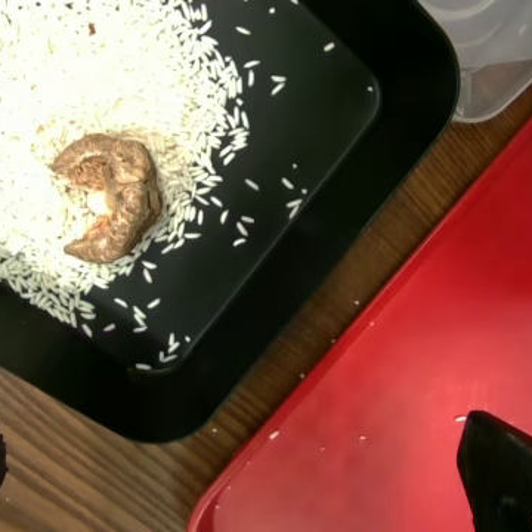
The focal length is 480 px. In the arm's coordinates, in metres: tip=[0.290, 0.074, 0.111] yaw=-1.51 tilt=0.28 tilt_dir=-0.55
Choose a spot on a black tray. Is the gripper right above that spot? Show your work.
Black tray: at (232, 290)
Going straight down, the gripper lands at: (184, 283)
Error right in the picture ~ 0.022 m
Error up in the picture ~ -0.004 m
Picture right, in the arm's axes = (cos(yaw), sin(yaw)) = (cos(-1.51), sin(-1.51)) = (0.061, -0.998)
Picture up, in the arm's axes = (-sin(yaw), cos(yaw)) = (0.998, 0.061)
Move = error right * picture right + error up * picture up = 0.022 * (0.061, -0.998) + (-0.004) * (0.998, 0.061) = (-0.003, -0.022) m
New position = tip + move = (0.290, 0.074) + (-0.003, -0.022) = (0.287, 0.052) m
Distance to move = sqrt((-0.003)**2 + (-0.022)**2) = 0.022 m
Lined up (within 0.02 m)? 0.022 >= 0.02, so no
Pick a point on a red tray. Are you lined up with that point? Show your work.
Red tray: at (531, 324)
Going straight down, the gripper lands at: (184, 283)
Error right in the picture ~ 0.181 m
Error up in the picture ~ -0.029 m
Picture right, in the arm's axes = (cos(yaw), sin(yaw)) = (cos(-1.51), sin(-1.51)) = (0.061, -0.998)
Picture up, in the arm's axes = (-sin(yaw), cos(yaw)) = (0.998, 0.061)
Move = error right * picture right + error up * picture up = 0.181 * (0.061, -0.998) + (-0.029) * (0.998, 0.061) = (-0.018, -0.182) m
New position = tip + move = (0.290, 0.074) + (-0.018, -0.182) = (0.272, -0.108) m
Distance to move = sqrt((-0.018)**2 + (-0.182)**2) = 0.183 m
Lined up (within 0.02 m)? 0.183 >= 0.02, so no
